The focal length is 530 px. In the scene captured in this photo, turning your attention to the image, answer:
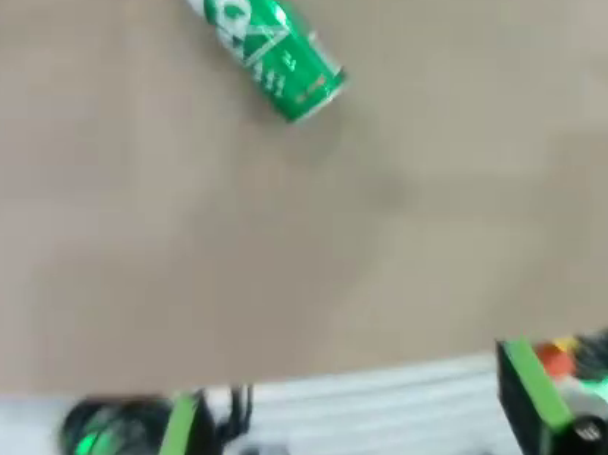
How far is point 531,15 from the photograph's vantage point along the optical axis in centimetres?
38.5

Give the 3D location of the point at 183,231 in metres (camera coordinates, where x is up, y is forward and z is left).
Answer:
(-0.004, 0.397, 0.092)

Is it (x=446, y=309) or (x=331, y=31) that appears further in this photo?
(x=446, y=309)

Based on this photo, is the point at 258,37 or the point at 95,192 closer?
the point at 258,37

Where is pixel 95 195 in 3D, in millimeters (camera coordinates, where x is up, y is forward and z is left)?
(24, 381, 158)

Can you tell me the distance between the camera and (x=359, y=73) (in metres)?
0.382

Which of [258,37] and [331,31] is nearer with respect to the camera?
[258,37]

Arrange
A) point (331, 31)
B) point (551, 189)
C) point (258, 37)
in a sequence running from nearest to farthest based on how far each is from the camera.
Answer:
point (258, 37)
point (331, 31)
point (551, 189)

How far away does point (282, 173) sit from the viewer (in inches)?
15.57

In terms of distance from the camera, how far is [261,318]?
1.392 ft

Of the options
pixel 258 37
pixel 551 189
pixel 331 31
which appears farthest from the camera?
pixel 551 189

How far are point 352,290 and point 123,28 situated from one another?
10.66 inches

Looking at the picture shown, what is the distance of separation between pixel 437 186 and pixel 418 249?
2.14 inches

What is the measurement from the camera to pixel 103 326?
409 mm

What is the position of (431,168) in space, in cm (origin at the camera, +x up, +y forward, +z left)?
(4.7, 40.9, -10.1)

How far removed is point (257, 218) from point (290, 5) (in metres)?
0.162

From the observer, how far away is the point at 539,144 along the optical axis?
1.364ft

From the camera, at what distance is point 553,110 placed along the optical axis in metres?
0.410

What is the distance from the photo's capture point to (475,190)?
0.419 m

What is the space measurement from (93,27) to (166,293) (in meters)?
0.211

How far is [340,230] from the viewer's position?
413mm

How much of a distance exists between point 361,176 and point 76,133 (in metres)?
0.219

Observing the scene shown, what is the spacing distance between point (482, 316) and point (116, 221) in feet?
1.057
